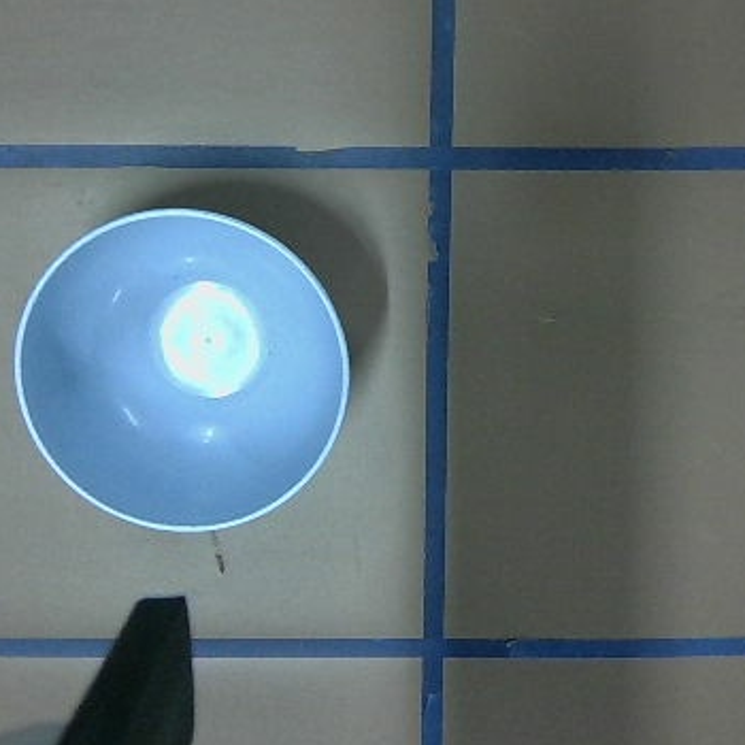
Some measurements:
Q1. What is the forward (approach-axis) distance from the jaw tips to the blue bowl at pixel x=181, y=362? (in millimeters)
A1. Around 290 millimeters

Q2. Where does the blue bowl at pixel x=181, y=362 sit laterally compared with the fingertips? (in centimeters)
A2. Left 11.8 centimeters

